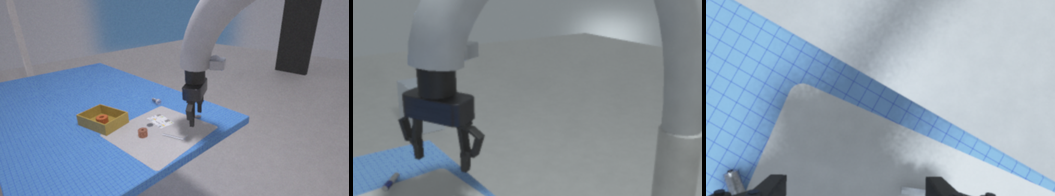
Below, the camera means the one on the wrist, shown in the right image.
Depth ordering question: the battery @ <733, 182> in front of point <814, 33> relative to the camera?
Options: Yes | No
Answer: Yes
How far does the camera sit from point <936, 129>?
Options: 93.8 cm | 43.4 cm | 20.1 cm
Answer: 20.1 cm
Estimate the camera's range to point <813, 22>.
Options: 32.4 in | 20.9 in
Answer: 32.4 in
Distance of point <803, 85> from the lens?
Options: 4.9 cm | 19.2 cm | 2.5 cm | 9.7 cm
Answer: 19.2 cm
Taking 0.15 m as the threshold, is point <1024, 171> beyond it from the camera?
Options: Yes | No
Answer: Yes
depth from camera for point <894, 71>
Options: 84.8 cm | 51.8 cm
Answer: 84.8 cm
